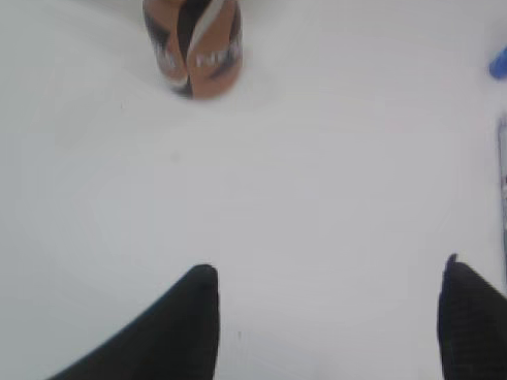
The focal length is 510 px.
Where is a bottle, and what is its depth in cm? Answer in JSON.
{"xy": [191, 4], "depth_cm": 27.4}
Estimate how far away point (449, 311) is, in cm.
10.9
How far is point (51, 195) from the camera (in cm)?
33.6
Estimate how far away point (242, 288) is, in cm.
33.4
